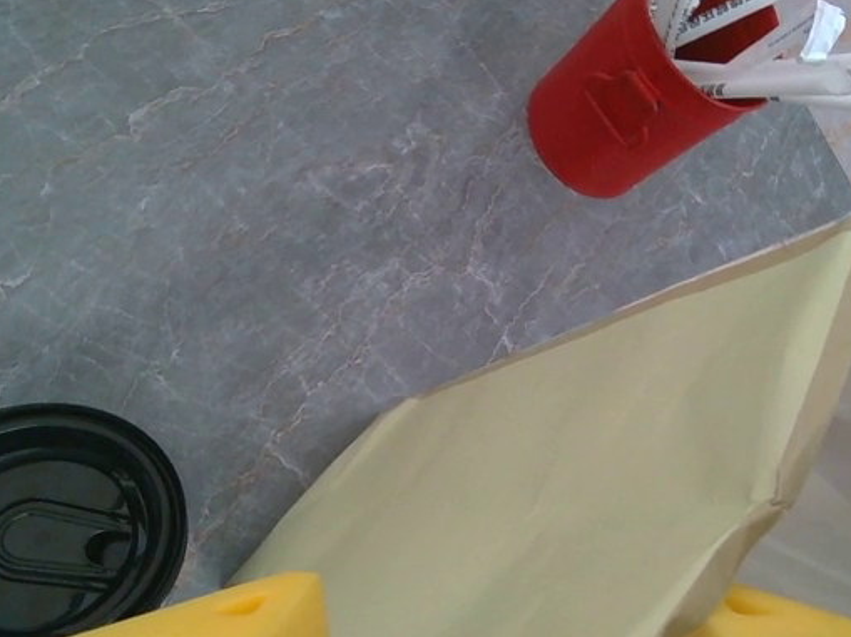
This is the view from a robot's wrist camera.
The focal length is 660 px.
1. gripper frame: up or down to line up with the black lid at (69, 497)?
In the gripper's own frame, pointing straight at the black lid at (69, 497) requires the gripper to move down.
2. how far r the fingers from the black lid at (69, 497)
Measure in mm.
The fingertips are 214 millimeters from the black lid at (69, 497).
